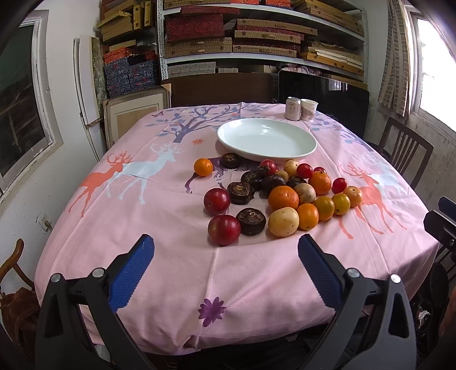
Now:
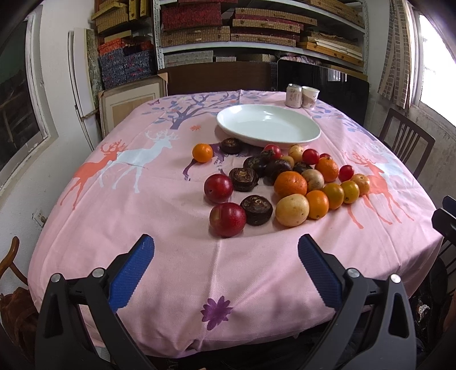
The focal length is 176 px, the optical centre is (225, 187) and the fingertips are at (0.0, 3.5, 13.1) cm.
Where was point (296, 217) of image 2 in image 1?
[286, 229]
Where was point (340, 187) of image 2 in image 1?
[331, 200]
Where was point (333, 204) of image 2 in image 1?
[323, 216]
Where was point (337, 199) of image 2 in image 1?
[327, 211]
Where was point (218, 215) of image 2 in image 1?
[216, 226]
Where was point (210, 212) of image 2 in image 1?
[208, 223]
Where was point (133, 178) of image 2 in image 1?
[138, 190]
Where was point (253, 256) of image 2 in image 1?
[246, 263]
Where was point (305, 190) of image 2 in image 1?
[297, 204]
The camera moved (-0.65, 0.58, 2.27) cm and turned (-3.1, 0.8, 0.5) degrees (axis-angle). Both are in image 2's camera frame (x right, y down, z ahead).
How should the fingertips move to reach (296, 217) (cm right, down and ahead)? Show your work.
In image 1: (286, 229)
Lens distortion: small
Without the rotation = (286, 229) rotated by (3.1, -0.8, -0.5) degrees = (283, 218)
Parallax in x = 283 - 296 = -13 px
Pixels from centre = 283 - 225 = 58 px
Depth = (focal length * move right - pixels from centre * move ahead) / parallax = (176 * (-0.65) - 58 * 2.27) / (-13) = (-114.4 - 131.66) / (-13) = -246.06 / (-13) = 18.9 cm
Right of the camera ≈ 8.2 cm
Down from the camera ≈ 3.5 cm
From the fingertips = (right, down, depth) - fingertips = (8.2, 3.5, 18.9) - (0.0, 3.5, 13.1) = (8.2, 0.0, 5.8) cm
Between the fingers? no
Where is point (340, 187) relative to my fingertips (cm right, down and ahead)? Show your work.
In image 1: (331, 200)
Lens distortion: too large to triangulate
Estimated depth ≈ 21.1 cm
Right of the camera ≈ 16.3 cm
Down from the camera ≈ 0.0 cm
From the fingertips = (right, down, depth) - fingertips = (16.3, 0.0, 21.1) - (0.0, 3.5, 13.1) = (16.3, -3.5, 8.0) cm
Between the fingers? no
